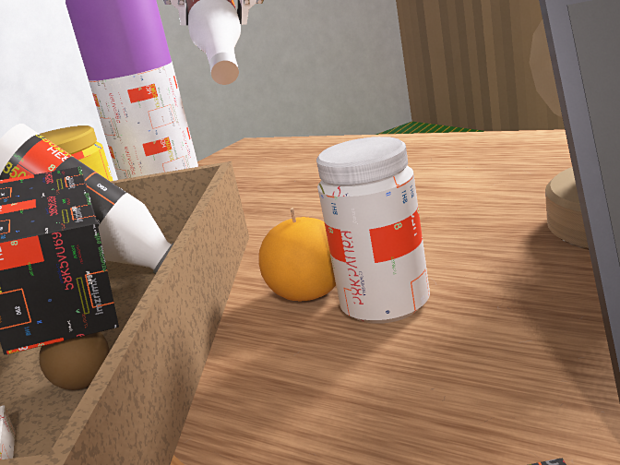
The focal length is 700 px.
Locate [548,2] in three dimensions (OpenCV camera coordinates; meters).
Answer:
(0.107, -0.103, 0.316)

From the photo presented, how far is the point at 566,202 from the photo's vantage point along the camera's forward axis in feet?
1.67

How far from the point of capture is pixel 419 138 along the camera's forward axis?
2.828 feet

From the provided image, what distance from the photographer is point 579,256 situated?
1.643 feet

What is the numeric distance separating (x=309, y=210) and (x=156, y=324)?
1.093 feet

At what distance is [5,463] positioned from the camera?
268mm

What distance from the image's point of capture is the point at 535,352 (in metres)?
0.40

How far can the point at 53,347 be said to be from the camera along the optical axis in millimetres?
431

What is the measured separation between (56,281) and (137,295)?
164mm

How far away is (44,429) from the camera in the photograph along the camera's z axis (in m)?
0.41

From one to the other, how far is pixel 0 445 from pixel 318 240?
232 mm

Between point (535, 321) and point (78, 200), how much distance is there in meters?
0.29

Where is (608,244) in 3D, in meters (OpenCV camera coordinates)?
(0.132, 0.005, 0.310)

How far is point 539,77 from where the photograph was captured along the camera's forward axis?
0.49 m

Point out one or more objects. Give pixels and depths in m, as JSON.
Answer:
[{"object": "bottle", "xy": [216, 35], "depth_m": 0.779}, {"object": "jar", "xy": [373, 229], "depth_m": 0.432}, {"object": "ball", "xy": [74, 361], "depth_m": 0.428}, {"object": "box", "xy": [42, 260], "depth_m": 0.403}]
